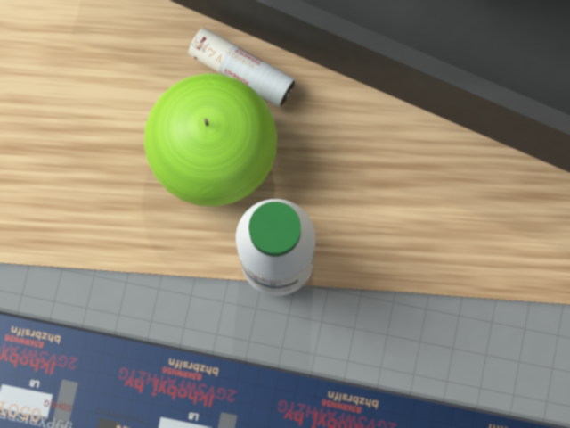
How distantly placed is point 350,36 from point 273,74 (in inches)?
2.87

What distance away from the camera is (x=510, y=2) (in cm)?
96.7

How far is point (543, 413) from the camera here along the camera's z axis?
918mm

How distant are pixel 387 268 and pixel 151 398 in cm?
65.1

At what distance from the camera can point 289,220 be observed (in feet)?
2.721

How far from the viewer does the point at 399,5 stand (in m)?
0.967

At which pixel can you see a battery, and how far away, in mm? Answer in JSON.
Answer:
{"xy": [241, 66], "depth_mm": 941}

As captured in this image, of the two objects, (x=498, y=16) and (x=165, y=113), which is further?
(x=498, y=16)

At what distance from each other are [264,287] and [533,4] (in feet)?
0.865

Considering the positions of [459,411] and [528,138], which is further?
[459,411]

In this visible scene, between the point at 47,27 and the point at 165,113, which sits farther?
the point at 47,27

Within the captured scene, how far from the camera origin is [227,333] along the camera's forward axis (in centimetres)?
93.0

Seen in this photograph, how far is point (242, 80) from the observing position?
3.097 feet

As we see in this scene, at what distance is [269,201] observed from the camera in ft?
2.729

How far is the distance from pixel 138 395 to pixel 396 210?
66.1cm

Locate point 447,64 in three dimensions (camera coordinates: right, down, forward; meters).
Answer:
(0.099, -0.091, 0.884)

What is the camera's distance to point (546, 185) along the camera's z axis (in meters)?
0.945

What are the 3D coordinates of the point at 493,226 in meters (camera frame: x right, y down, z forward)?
(0.135, 0.008, 0.940)
